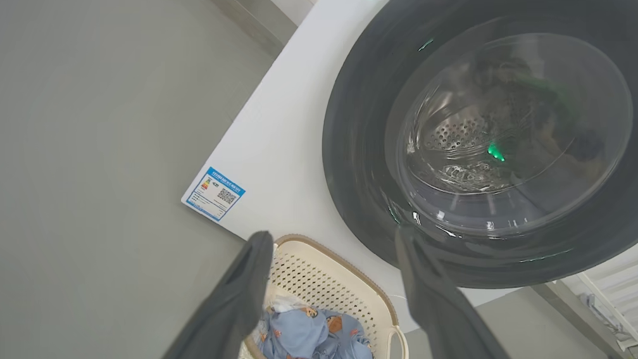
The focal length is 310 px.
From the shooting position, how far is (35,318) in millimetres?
344

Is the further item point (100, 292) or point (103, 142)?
point (103, 142)

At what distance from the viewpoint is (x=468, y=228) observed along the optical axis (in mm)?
481

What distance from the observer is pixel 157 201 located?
1.698 ft

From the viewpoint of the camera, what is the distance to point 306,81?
377mm

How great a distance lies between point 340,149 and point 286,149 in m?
0.08

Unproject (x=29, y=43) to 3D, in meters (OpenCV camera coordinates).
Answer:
(-0.468, -0.221, 0.517)

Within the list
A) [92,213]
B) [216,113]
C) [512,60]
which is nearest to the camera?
[512,60]

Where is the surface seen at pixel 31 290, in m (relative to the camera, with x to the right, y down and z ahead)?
(-0.319, 0.123, 0.356)

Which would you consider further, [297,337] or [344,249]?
[344,249]

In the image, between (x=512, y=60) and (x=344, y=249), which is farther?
(x=344, y=249)

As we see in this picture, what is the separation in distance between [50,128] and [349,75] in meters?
0.44

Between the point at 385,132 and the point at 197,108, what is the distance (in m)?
0.46

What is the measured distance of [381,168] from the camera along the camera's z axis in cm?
42.1

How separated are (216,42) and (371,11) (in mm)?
661

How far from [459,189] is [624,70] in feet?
0.82

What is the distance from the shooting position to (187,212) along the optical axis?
21.26 inches

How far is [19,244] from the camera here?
37.1 centimetres

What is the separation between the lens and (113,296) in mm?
406

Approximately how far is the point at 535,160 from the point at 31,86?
0.76 metres

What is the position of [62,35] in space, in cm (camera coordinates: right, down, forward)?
(-45.5, -25.6, 56.8)

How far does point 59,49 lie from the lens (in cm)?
54.9

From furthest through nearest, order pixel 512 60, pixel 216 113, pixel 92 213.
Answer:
1. pixel 216 113
2. pixel 92 213
3. pixel 512 60
